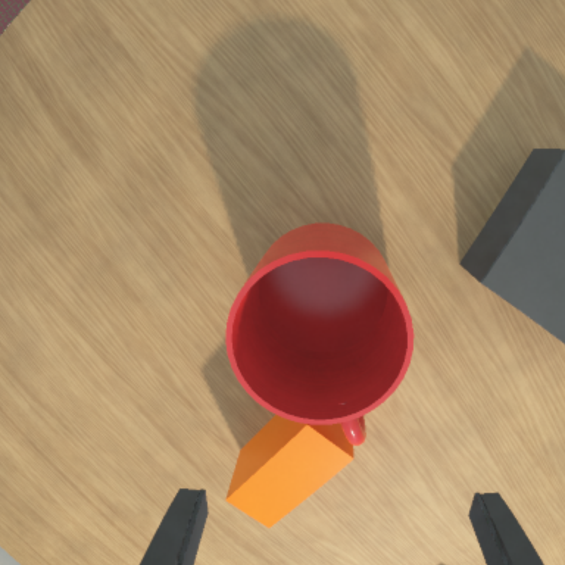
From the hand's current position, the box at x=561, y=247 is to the right.
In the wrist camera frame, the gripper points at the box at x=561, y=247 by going up.
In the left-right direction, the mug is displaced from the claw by 0.4 cm left.
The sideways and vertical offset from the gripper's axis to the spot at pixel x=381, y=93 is 3.1 cm right and 13.8 cm up.
